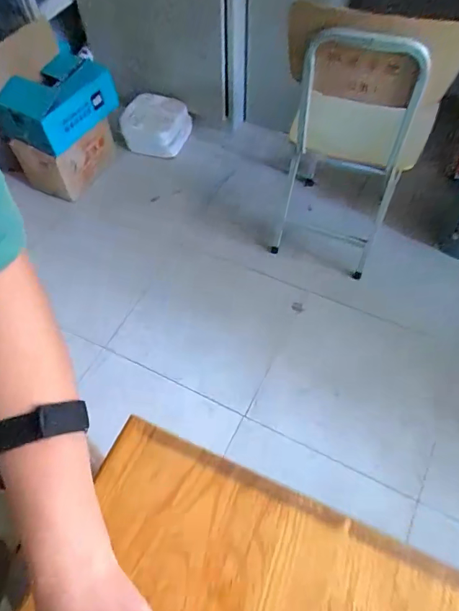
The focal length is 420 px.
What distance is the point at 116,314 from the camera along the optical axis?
172.8 centimetres

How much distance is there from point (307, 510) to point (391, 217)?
53.63 inches

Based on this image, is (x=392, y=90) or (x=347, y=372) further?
(x=347, y=372)

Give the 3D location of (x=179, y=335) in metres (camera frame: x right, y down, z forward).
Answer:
(-0.203, 0.123, 1.676)

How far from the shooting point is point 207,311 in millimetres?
1690

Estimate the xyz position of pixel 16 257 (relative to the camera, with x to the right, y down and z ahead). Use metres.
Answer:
(-0.150, -0.033, 0.290)

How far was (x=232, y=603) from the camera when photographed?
14.15 inches

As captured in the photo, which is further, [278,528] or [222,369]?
[222,369]

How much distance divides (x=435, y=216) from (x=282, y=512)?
4.593ft

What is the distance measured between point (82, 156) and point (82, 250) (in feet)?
1.242

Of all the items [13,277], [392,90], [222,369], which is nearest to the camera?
[13,277]

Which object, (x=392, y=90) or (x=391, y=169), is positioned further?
(x=391, y=169)

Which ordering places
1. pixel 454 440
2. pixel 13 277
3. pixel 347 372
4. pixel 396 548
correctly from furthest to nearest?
pixel 347 372 → pixel 454 440 → pixel 396 548 → pixel 13 277

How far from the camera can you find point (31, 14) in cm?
163.1

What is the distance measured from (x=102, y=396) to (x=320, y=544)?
3.537 feet

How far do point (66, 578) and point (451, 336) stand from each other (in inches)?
51.47

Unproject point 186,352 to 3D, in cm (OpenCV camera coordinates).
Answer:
(-17.0, 18.7, 162.4)

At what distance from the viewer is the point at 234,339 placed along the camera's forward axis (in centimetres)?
158.0

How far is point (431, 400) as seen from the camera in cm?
124.5

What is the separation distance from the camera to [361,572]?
37.3 centimetres

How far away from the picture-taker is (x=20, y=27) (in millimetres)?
1705

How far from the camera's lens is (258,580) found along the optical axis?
14.52 inches

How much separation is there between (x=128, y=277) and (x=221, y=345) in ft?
1.664
